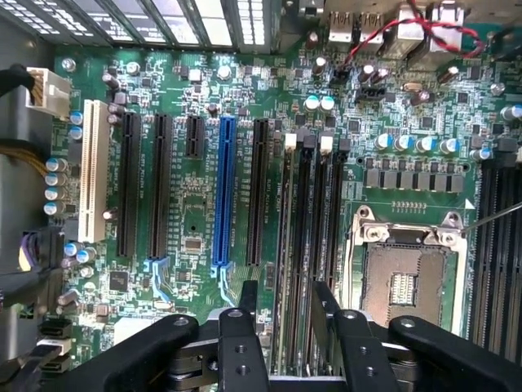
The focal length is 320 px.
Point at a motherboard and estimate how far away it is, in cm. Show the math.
Pixel: (220, 171)
Edges: (53, 195), (476, 213)
Size in the image = √((476 − 53)² + (213 − 195)²) = 423 px
True size ≈ 26.5 cm
Depth = focal length × true size ÷ size in the image = 320 × 26.5 ÷ 423 = 20.0 cm
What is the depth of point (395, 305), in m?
0.202
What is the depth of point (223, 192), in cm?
19.7
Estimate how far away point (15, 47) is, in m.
0.185
